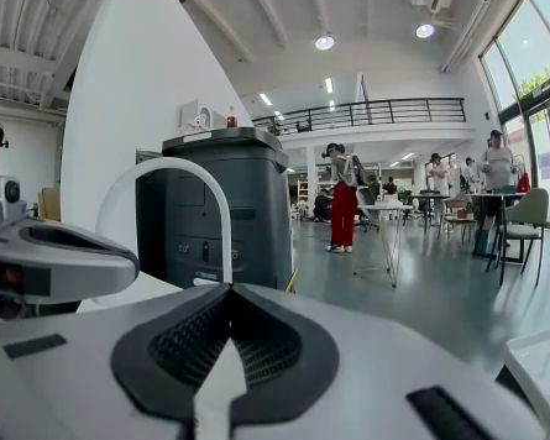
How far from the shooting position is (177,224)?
73.5 centimetres

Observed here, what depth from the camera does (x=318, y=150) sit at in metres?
5.178

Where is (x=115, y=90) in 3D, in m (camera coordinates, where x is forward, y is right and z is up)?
(0.409, -0.548, 0.453)

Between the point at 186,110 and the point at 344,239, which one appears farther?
the point at 344,239

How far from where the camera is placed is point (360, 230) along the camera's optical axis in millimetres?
3916

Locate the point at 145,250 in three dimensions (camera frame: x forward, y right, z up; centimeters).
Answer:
(83.0, -66.5, -17.9)

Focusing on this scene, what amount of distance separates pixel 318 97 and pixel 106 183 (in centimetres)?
620.9

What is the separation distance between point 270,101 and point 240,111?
10.707 feet

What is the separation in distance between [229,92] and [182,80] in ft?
3.924

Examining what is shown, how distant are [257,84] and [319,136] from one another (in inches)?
100.34

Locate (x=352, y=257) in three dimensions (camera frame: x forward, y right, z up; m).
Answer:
(2.330, 0.967, -0.473)

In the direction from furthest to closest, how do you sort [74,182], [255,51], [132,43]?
[255,51], [132,43], [74,182]

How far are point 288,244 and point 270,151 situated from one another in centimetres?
44.5

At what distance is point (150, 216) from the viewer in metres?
0.847

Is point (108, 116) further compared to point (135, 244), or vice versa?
point (135, 244)

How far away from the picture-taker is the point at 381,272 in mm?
1829

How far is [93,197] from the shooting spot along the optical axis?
413 millimetres

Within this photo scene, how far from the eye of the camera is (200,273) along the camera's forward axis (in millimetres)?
723

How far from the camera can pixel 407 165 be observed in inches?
202.51

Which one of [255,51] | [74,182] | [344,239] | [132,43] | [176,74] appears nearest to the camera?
[74,182]

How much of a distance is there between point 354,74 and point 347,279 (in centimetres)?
561.0

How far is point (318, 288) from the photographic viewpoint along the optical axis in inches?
61.92

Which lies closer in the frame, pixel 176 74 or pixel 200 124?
pixel 200 124
